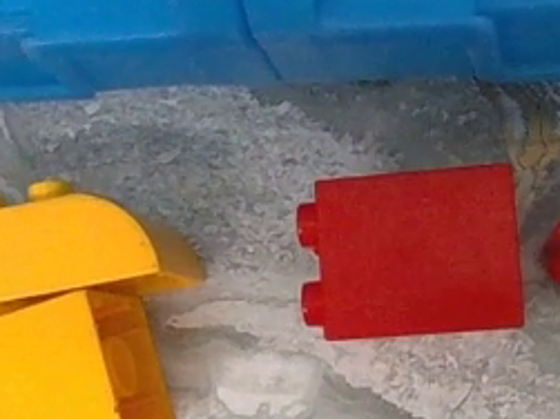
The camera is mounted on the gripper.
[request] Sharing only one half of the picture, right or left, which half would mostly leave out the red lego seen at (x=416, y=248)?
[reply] left
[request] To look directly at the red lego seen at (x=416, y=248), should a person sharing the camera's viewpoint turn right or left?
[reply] right
